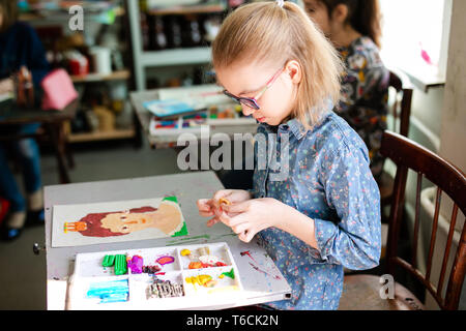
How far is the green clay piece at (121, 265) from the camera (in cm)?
110.8
